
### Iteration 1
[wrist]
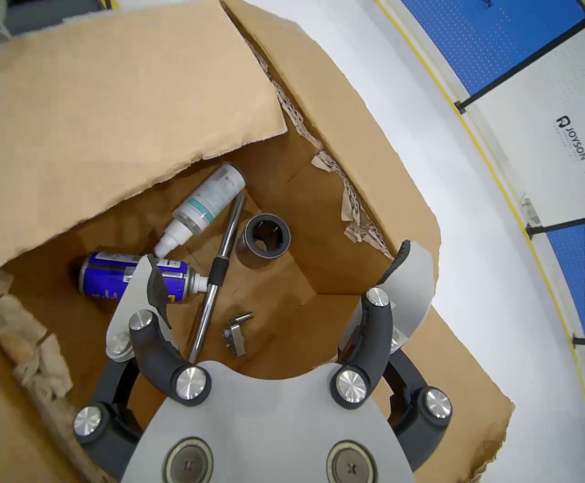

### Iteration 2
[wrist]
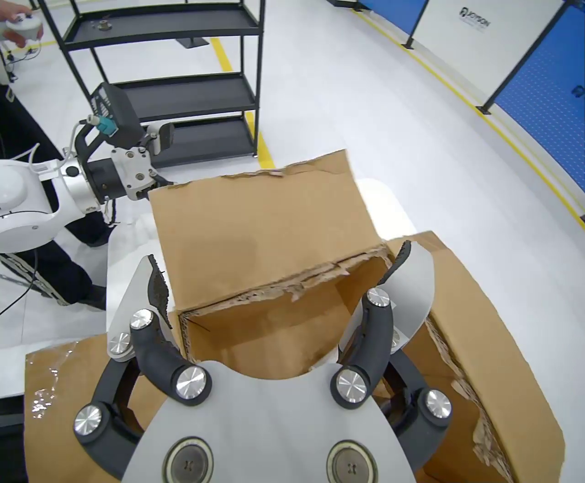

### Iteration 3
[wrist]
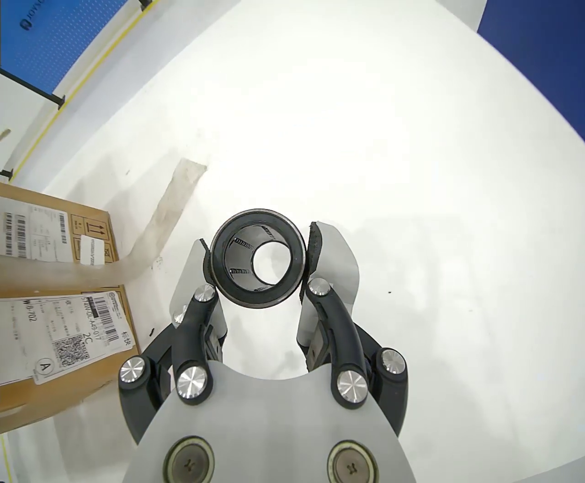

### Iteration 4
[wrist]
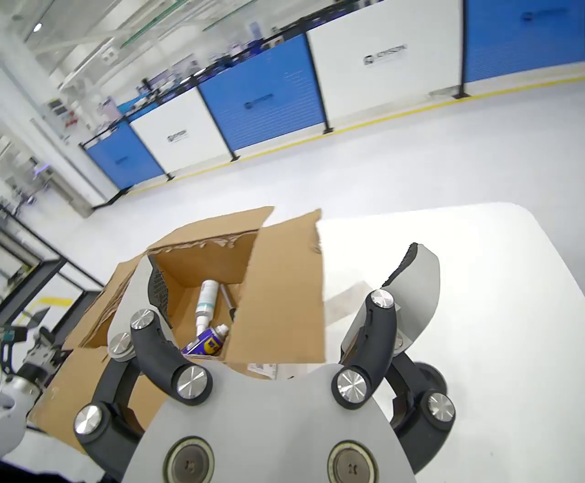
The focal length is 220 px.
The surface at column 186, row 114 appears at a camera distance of 2.9 metres.
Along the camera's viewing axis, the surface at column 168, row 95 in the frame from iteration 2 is 1.1 metres out.
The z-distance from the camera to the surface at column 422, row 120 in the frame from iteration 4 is 2.1 metres.
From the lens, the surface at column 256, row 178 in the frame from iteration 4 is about 2.5 metres away.
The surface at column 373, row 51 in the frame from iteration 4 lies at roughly 2.1 metres from the camera.
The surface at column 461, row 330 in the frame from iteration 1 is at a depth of 1.3 metres.
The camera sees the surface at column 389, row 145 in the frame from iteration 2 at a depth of 1.6 metres.
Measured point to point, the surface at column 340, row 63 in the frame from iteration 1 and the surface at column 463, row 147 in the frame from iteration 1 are 1.3 metres apart.
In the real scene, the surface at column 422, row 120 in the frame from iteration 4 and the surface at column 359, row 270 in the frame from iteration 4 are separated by 2.4 metres, point to point.
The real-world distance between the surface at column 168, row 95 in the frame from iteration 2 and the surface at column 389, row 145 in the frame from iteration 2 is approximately 1.5 metres.
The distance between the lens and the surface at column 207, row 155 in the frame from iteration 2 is 1.3 metres.
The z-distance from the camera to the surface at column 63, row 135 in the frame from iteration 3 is 2.0 metres.
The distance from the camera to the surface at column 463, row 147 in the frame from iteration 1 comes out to 1.8 metres.
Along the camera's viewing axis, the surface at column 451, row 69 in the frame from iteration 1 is 1.9 metres out.
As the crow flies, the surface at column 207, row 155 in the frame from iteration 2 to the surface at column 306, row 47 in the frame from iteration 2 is 1.9 metres.
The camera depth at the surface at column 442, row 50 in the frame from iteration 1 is 1.8 metres.
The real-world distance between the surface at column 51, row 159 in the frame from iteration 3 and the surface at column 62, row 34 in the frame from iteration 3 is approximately 1.1 metres.
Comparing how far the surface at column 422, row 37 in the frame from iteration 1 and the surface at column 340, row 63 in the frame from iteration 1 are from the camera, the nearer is the surface at column 340, row 63 in the frame from iteration 1.
